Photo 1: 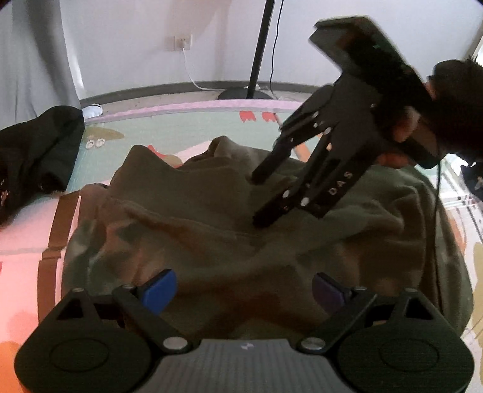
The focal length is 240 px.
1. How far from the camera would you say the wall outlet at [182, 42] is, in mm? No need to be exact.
Approximately 981 millimeters
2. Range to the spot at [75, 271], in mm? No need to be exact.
Approximately 153 millimeters
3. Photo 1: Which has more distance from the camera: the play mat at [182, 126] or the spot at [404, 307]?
The play mat at [182, 126]
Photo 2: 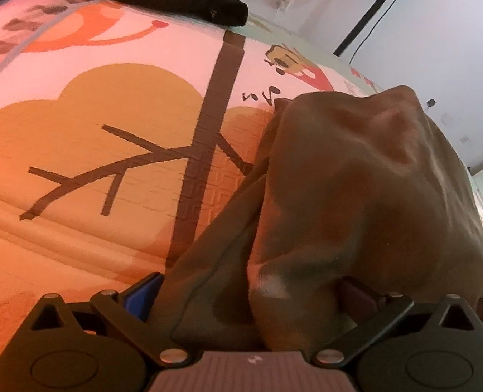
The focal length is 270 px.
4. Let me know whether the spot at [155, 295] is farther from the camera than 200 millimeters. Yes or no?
No
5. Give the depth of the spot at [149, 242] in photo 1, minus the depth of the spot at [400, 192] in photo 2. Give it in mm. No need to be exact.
54 millimeters
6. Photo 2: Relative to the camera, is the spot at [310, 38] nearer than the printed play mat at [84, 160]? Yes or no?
No
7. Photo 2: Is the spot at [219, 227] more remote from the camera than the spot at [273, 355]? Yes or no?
Yes
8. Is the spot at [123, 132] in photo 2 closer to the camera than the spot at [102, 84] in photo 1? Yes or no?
Yes
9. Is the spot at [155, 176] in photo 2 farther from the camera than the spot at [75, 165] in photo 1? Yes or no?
No
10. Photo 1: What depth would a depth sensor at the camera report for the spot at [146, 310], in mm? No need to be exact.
Approximately 71 millimeters
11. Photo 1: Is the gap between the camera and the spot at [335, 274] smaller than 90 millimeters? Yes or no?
No
